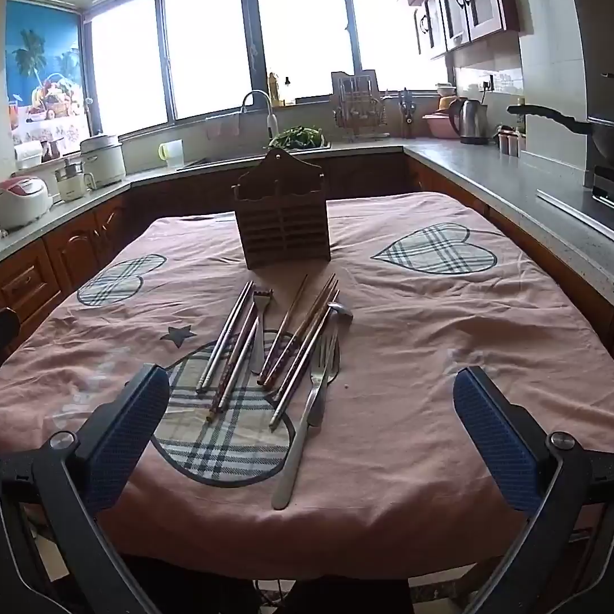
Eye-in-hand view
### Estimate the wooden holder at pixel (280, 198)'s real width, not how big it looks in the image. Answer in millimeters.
142 millimetres, roughly.

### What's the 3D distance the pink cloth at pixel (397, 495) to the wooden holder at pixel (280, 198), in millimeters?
438 millimetres or so.

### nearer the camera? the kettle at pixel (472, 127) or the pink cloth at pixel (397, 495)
That's the pink cloth.

